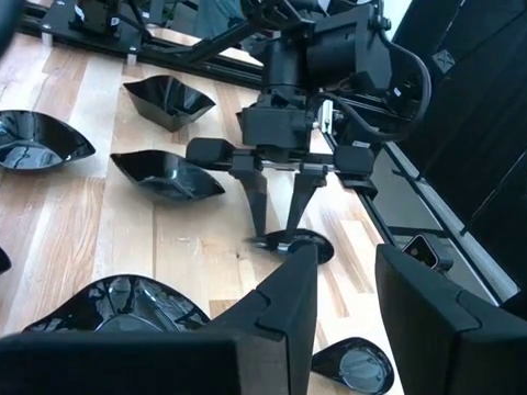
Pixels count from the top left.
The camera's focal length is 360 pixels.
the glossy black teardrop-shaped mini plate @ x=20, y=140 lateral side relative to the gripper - left
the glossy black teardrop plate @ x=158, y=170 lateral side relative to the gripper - left
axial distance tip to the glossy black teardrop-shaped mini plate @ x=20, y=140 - 23.4 centimeters
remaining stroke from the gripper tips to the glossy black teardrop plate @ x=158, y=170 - 25.0 centimeters
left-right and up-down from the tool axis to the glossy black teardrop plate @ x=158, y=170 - left 17.0 centimeters / down 3.8 centimeters
